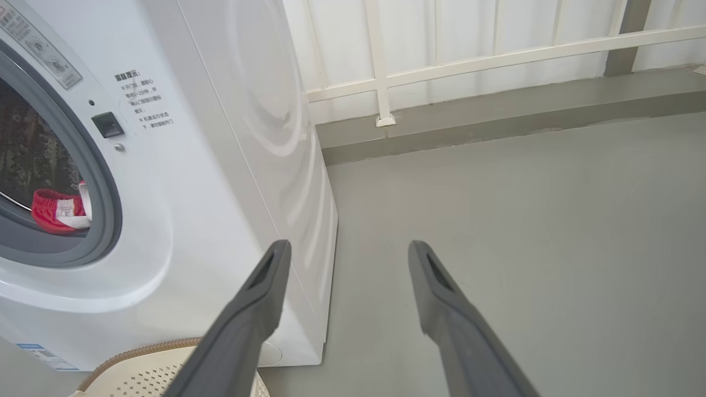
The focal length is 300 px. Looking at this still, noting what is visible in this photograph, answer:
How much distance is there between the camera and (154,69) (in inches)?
8.55

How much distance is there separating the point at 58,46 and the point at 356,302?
0.564 metres

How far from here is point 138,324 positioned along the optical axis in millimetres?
426

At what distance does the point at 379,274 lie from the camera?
0.645 m

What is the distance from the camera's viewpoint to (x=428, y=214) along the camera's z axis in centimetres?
76.8

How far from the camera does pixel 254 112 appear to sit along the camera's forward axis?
1.168 feet

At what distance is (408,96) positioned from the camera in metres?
1.153

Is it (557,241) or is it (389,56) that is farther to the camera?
(389,56)

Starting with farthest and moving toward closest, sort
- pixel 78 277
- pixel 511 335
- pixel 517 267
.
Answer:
pixel 517 267
pixel 511 335
pixel 78 277

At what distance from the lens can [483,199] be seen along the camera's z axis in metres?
0.775

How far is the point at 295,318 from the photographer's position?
41.1cm

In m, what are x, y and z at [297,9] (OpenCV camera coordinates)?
(-0.178, -0.594, 0.924)

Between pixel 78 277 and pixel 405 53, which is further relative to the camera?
pixel 405 53

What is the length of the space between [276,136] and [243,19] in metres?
0.148

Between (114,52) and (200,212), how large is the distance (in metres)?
0.153

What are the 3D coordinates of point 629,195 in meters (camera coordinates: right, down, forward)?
(0.628, -0.007, 0.687)

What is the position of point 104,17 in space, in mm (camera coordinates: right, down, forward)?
(-177, -130, 197)

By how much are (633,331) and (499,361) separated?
0.591m

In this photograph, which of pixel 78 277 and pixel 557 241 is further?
pixel 557 241

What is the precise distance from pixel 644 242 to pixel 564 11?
2.470ft

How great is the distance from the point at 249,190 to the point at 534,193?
71.3 centimetres

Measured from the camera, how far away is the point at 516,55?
0.988 metres

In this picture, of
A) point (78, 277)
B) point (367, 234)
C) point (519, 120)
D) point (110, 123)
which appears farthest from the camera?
point (519, 120)
